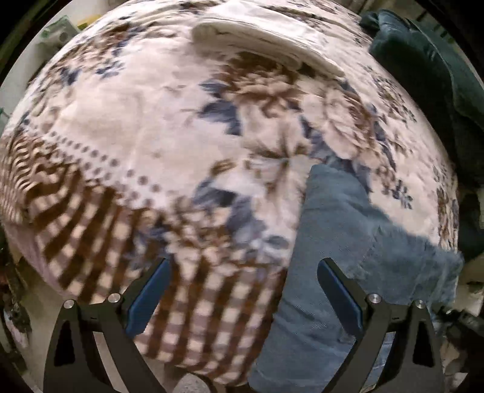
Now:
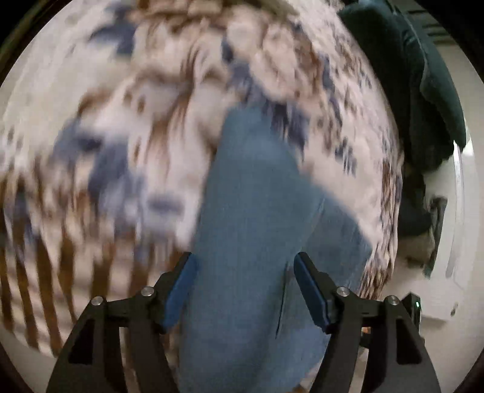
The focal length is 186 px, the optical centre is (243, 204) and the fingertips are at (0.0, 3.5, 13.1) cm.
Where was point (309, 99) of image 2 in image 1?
[367, 151]
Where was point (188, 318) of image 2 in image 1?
[278, 317]
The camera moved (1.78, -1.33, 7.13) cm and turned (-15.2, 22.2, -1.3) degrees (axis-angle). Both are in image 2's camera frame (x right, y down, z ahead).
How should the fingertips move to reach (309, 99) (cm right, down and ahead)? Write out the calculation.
Match in image 1: (367, 151)
Lens distortion: too large to triangulate
Estimated depth ≈ 20.3 cm
Right of the camera ≈ 8.6 cm
Down from the camera ≈ -13.7 cm
Offset = (right, down, depth) − fingertips = (8.6, -13.7, 20.3) − (0.0, 3.5, 13.1) = (8.6, -17.2, 7.2) cm
If I closed now, would that point be between the fingertips? no
